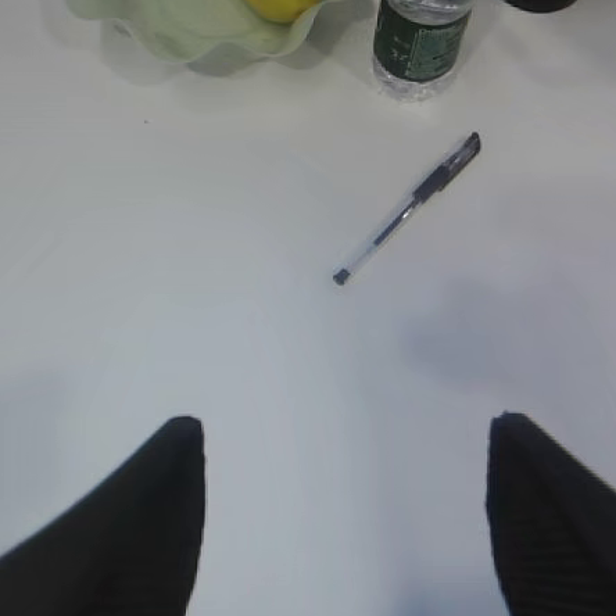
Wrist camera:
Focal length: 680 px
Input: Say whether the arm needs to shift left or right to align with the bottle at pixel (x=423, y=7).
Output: right
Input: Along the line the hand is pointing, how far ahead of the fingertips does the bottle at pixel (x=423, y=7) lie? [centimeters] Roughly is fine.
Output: 35
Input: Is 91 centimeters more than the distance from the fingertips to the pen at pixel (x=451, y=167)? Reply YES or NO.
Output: YES.
